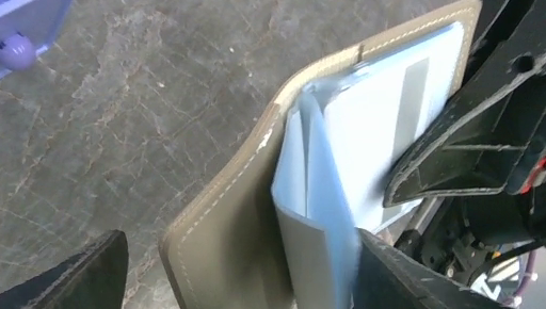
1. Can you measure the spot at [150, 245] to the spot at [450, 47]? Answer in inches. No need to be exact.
8 in.
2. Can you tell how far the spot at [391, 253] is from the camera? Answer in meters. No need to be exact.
0.12 m.
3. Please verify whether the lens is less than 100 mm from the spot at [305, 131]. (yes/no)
No.
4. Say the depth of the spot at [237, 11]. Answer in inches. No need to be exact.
15 in.
